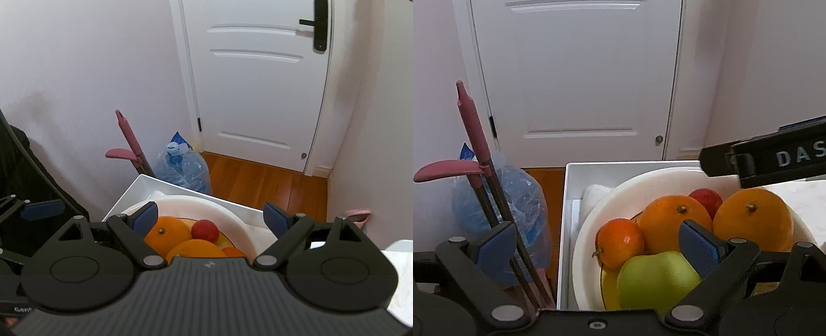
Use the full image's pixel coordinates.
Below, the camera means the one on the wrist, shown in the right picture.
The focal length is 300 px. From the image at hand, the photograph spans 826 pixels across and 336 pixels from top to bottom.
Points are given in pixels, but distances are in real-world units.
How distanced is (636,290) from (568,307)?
0.04 meters

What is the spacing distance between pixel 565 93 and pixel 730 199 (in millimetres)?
1062

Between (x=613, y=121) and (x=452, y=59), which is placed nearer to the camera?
(x=452, y=59)

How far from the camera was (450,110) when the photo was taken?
3.091ft

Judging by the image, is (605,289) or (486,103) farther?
(486,103)

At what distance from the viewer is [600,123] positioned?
129.7 cm

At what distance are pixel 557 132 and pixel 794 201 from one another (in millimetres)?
1125

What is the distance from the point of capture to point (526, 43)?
3.339 ft

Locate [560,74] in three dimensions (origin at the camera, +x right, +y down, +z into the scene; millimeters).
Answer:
(-226, -362, 1119)

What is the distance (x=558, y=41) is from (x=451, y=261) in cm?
108.2

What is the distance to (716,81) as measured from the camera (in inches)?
47.19

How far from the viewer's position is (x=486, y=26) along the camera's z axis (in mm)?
953

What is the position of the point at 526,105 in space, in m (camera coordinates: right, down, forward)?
(-0.384, -0.259, 1.195)

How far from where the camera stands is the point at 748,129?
3.243 feet

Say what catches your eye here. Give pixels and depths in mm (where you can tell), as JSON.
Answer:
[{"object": "small tangerine", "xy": [620, 241], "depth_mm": 209}, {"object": "white door", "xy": [578, 16], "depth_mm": 977}, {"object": "pink-handled mop", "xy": [475, 134], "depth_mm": 348}, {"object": "white box", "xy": [569, 200], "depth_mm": 247}, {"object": "small red fruit", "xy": [706, 200]}, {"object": "green pear", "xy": [657, 279], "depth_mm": 170}]

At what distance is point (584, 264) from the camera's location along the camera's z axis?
0.660 ft

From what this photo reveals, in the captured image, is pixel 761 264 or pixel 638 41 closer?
pixel 761 264

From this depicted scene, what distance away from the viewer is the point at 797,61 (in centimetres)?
66.7
